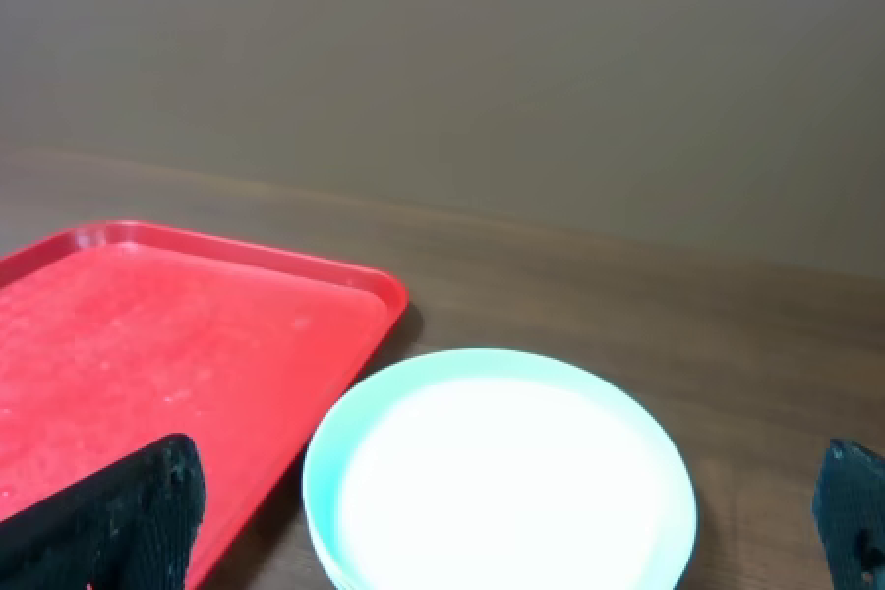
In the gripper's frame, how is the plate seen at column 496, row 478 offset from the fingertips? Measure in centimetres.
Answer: In the end effector's own frame, reaching the plate seen at column 496, row 478 takes a move of 0.8 cm left, 17.9 cm down and 17.3 cm forward.
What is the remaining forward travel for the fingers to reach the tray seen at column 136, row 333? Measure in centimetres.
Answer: The forward offset of the tray seen at column 136, row 333 from the gripper's fingertips along the gripper's pointing direction is 27.9 cm.
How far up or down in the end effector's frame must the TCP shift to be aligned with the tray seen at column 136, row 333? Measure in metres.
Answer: The TCP, moving up or down in the gripper's own frame to center on the tray seen at column 136, row 333, needs to go 0.162 m down.
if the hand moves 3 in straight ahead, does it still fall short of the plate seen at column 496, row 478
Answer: Yes
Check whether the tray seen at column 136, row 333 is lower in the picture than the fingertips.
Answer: No.
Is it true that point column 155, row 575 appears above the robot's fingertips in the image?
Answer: No.
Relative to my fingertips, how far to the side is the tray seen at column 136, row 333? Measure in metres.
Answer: The sideways correction needed to align the end effector with the tray seen at column 136, row 333 is 0.248 m left.
